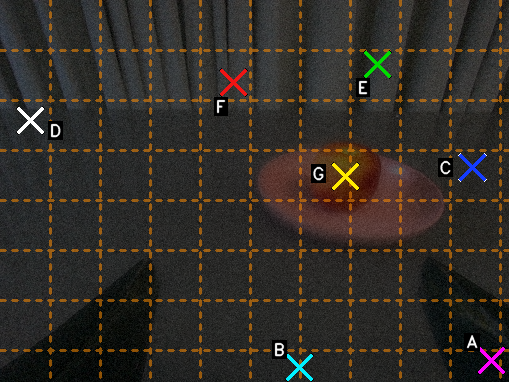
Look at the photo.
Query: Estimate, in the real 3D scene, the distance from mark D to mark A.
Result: around 816 mm
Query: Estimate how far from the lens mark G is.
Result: around 303 mm
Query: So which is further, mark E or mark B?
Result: mark E
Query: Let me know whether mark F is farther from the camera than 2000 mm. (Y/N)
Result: N
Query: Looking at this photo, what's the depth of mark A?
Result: around 73 mm
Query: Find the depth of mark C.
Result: around 457 mm
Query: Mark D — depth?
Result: around 663 mm
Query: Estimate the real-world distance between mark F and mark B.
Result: around 615 mm
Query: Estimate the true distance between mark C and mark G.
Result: around 277 mm
